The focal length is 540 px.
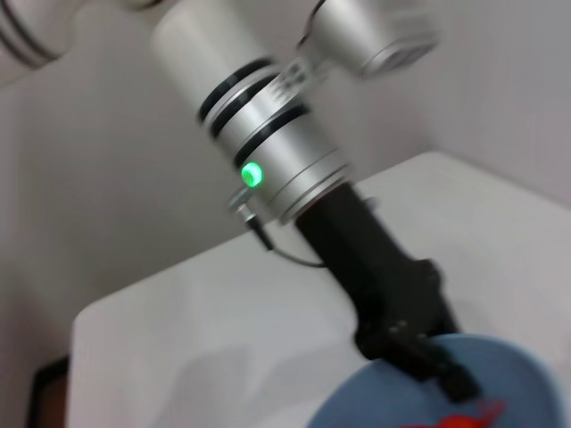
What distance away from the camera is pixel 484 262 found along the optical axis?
1.872ft

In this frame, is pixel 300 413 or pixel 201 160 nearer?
pixel 300 413

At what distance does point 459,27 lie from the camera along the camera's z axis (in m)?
0.687

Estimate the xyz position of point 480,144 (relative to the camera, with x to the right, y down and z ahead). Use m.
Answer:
(0.257, -0.096, 0.740)

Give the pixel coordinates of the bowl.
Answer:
[375,407]

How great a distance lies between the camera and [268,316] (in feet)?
1.983

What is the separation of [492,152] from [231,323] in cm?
40.7

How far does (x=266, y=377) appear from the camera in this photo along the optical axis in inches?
20.62

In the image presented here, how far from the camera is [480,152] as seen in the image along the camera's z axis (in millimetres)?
747

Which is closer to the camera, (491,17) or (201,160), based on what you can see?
(491,17)

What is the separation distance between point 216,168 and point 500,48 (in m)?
0.702

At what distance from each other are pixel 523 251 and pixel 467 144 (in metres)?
0.247

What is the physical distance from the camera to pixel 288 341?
55.7 cm

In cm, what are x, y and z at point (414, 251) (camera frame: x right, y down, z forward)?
(14.3, 4.2, 63.0)

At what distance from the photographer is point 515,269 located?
0.546 metres

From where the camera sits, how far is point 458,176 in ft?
2.454

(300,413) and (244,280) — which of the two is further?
(244,280)

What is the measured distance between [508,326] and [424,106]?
1.439ft
